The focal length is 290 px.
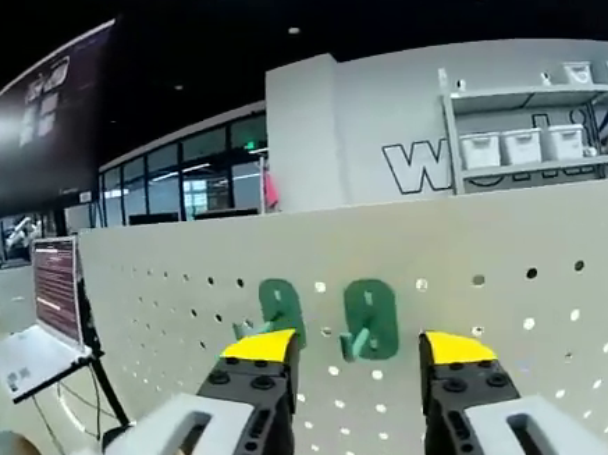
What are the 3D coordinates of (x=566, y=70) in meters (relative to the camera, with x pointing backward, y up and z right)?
(-1.323, 1.180, 1.975)

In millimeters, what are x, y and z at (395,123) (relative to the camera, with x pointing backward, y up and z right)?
(-2459, 947, 820)

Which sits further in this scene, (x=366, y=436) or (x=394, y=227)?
(x=366, y=436)

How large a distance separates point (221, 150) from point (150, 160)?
5.552ft

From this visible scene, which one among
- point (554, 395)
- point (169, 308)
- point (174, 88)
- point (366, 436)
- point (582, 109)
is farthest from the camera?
point (174, 88)

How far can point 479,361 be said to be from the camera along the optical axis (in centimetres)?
7.2

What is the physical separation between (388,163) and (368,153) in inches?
8.57

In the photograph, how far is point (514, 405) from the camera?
46 mm

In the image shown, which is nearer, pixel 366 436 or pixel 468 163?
pixel 366 436

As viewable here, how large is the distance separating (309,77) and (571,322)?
2.891 meters

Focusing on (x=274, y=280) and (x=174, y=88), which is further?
(x=174, y=88)

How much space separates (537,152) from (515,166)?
0.688 ft

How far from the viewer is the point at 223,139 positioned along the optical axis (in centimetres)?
378.5

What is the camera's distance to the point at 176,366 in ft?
0.729

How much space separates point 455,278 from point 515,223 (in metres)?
0.037

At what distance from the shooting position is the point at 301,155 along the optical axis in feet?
8.710

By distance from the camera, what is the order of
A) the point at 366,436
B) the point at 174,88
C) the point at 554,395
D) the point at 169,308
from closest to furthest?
the point at 554,395, the point at 366,436, the point at 169,308, the point at 174,88

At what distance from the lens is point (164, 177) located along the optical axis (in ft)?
14.383

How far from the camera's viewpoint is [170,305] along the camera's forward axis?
0.208 metres

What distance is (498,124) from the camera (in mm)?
2034

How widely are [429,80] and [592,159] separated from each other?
63.61 inches

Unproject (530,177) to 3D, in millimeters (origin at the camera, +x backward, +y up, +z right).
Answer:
(-1849, 372, 1826)

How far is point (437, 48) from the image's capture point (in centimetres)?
218.3
